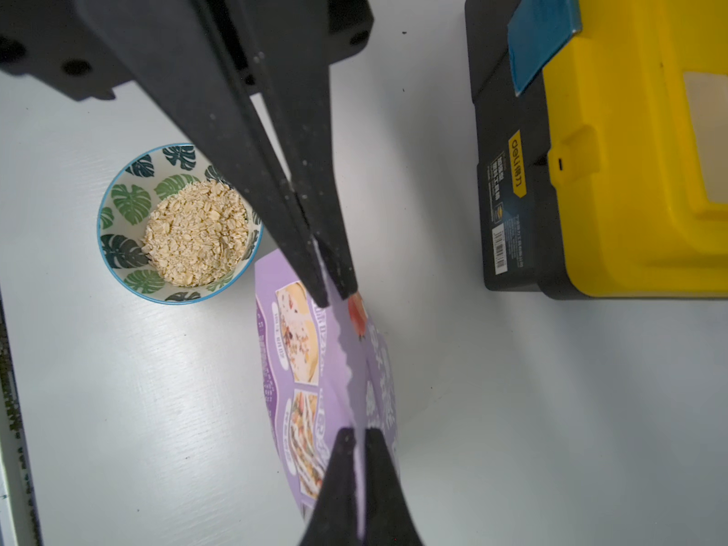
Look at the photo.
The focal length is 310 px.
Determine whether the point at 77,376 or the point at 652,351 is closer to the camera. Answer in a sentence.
The point at 77,376 is in front.
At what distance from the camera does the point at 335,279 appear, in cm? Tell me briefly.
8.9 centimeters, roughly.
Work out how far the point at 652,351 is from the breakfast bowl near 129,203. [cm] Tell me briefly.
Looks like 52.8 centimeters.
